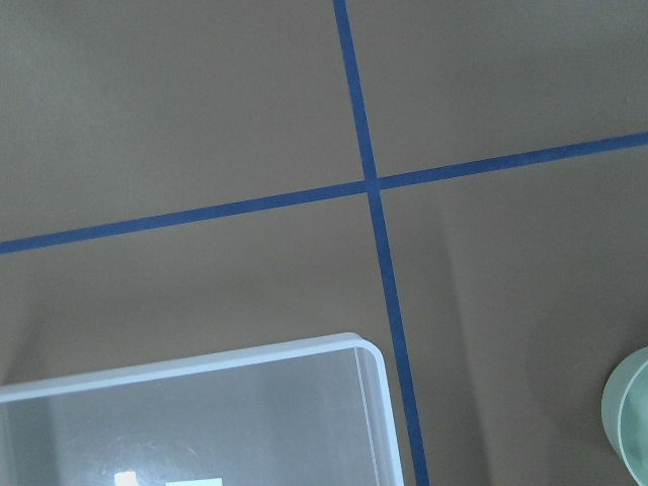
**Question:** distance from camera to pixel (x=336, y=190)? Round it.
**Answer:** 0.37 m.

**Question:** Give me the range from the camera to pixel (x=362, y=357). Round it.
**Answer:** 0.37 m.

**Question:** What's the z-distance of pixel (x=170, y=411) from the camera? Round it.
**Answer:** 0.37 m.

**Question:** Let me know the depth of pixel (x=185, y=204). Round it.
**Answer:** 0.37 m.

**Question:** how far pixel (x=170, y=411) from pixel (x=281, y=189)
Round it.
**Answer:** 0.19 m.

